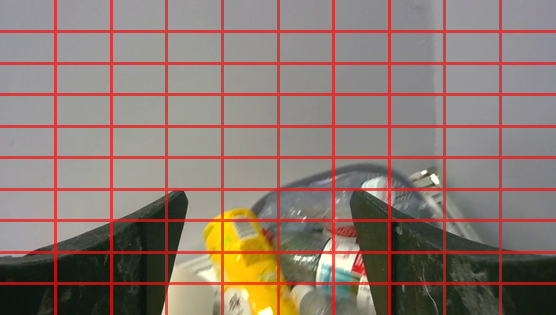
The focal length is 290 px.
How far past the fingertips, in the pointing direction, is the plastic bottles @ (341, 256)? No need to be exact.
30 mm
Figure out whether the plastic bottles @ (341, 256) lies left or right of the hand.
Right
